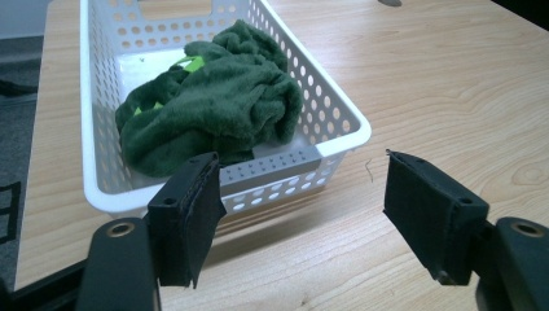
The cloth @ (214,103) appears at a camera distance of 0.17 m.
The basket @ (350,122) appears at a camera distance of 0.20 m.
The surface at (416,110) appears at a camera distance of 0.33 m.
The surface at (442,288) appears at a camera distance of 0.20 m.
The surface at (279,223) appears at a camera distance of 0.22 m.
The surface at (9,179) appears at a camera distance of 0.85 m.
